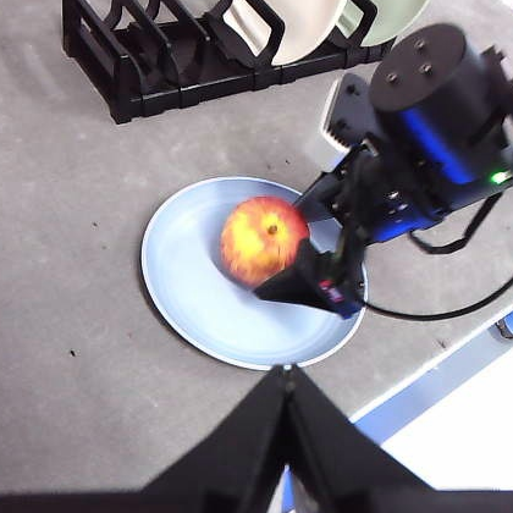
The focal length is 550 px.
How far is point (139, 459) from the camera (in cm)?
38.4
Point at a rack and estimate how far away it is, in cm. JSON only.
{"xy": [149, 67], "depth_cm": 57.5}
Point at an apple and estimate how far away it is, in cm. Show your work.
Location: (264, 232)
Endpoints: (237, 279), (283, 201)
Apparent span = sqrt((283 - 237)^2 + (279 - 201)^2) = 91 px
Actual span: about 7.6 cm
Distance = focal length * actual span / apparent span = 550 * 7.6 / 91 = 45.9 cm
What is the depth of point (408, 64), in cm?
32.1
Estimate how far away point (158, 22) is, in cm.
63.9
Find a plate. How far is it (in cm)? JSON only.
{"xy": [247, 331], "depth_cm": 45.7}
